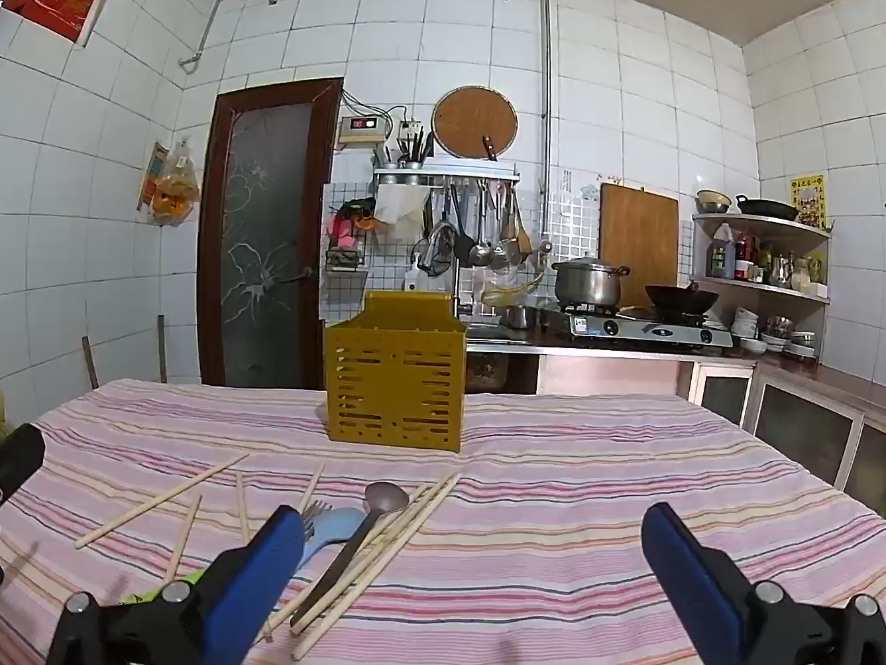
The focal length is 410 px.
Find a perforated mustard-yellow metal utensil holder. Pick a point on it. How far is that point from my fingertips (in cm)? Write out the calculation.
Where the fingertips would meet: pixel (474, 498), depth ≈ 12.9 cm
Perforated mustard-yellow metal utensil holder: pixel (397, 359), depth ≈ 42.2 cm
Ahead = object depth - fingertip depth = 42.2 - 12.9 = 29.3 cm
Right of the fingertips ≈ -7.8 cm
Down from the fingertips ≈ -6.4 cm
Total distance = √(ahead² + right² + down²) = √(29.3² + (-7.8)² + (-6.4)²) = 31.0 cm
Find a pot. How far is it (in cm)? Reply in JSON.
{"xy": [585, 281], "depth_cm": 134.4}
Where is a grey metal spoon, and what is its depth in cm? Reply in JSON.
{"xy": [386, 496], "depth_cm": 31.1}
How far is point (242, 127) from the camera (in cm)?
140.3
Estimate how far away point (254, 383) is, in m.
1.727
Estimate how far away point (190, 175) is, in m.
1.356
